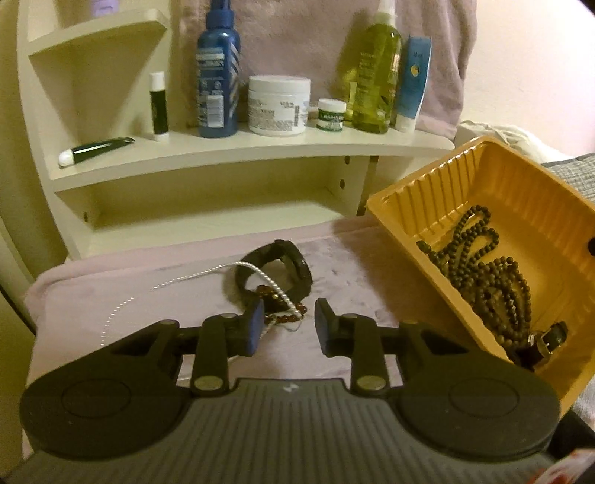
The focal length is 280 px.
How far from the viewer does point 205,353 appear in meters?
0.074

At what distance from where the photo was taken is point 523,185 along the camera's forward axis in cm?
23.5

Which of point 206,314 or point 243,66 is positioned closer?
point 206,314

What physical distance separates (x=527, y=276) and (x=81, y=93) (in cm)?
50.0

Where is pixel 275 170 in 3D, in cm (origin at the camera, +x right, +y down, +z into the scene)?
(-2.0, -8.5, 34.5)

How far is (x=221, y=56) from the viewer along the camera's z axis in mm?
194

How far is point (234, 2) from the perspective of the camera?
7.71 inches

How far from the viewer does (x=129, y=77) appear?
0.218 metres

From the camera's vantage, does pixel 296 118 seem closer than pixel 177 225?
Yes

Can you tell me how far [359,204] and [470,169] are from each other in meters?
0.147

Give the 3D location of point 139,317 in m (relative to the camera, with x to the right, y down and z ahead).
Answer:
(-0.118, 0.062, 0.188)

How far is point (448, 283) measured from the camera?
7.26 inches

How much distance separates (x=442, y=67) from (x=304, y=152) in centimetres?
27.0

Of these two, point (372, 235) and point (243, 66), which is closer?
point (243, 66)

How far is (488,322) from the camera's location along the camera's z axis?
6.56 inches

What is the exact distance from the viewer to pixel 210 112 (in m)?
0.225

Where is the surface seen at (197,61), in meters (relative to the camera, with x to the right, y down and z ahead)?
(-0.083, -0.155, 0.200)

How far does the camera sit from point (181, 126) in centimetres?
26.4

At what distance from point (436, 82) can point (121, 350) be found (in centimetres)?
44.5

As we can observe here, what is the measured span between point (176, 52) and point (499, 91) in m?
0.609

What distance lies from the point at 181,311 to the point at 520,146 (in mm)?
558

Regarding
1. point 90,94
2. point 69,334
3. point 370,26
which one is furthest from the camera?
point 370,26

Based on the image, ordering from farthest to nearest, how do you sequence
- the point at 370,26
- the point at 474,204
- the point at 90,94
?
the point at 474,204 > the point at 370,26 > the point at 90,94
